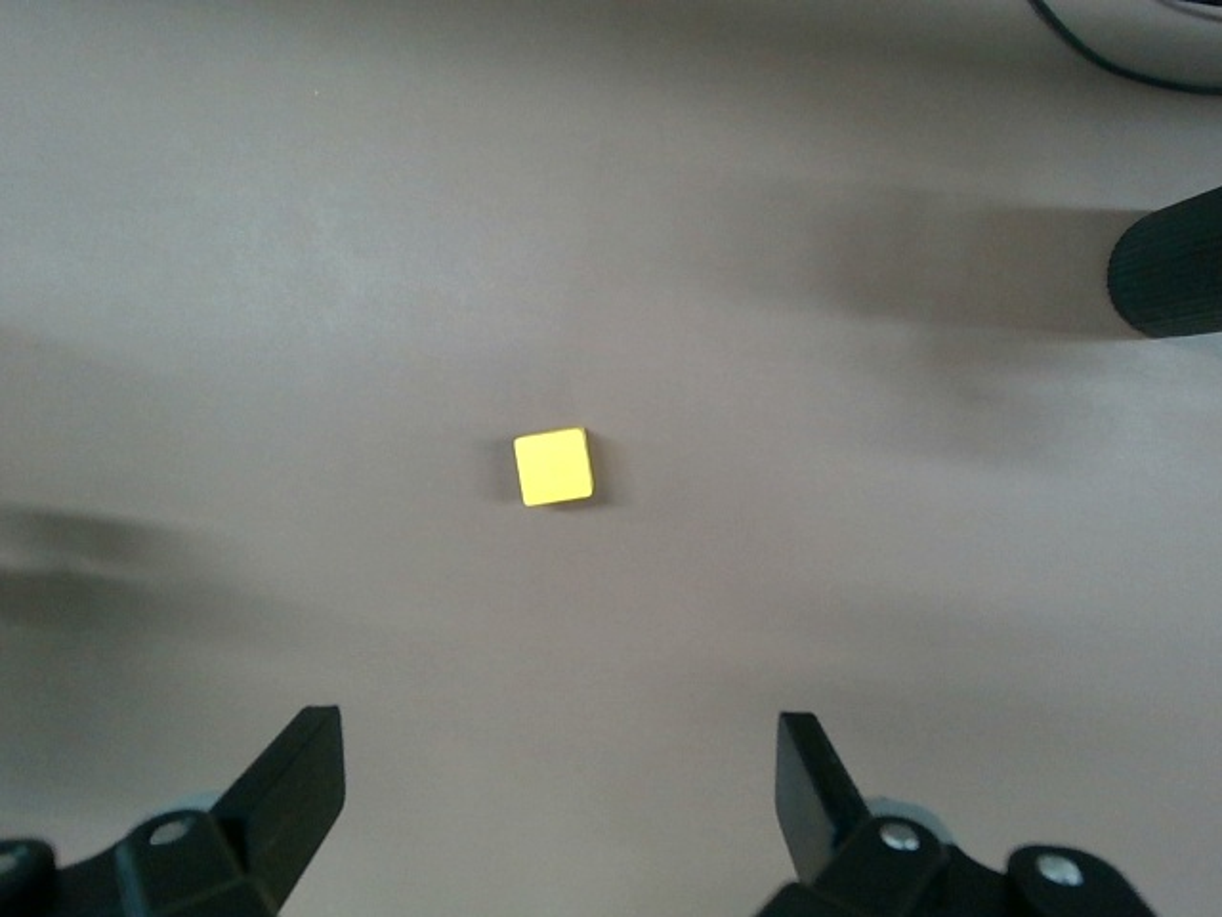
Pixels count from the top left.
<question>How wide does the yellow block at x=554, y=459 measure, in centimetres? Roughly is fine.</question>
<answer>5 centimetres</answer>
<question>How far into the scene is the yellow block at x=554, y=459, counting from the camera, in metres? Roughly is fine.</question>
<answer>0.53 metres</answer>
